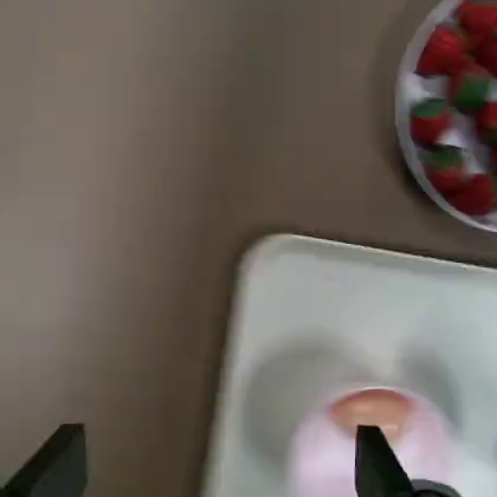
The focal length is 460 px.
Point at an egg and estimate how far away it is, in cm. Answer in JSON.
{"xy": [374, 410], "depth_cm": 35.3}
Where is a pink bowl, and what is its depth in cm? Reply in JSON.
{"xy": [341, 465], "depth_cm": 36.0}
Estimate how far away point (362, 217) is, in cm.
34.5
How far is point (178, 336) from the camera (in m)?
0.347
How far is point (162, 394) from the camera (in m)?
0.352
